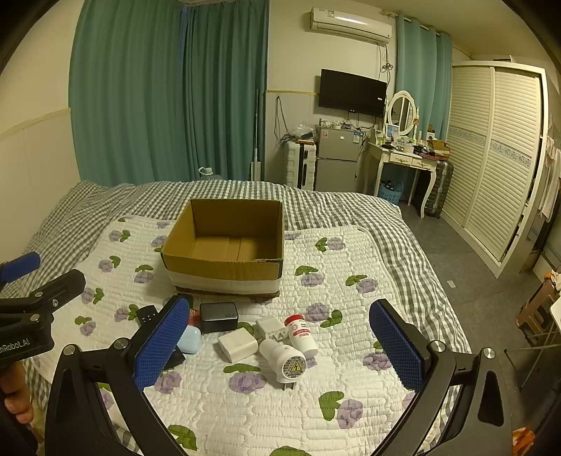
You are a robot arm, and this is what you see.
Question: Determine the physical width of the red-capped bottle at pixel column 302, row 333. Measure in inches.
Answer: 1.4 in or so.

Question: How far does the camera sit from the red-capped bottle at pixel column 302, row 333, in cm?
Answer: Maybe 31.8 cm.

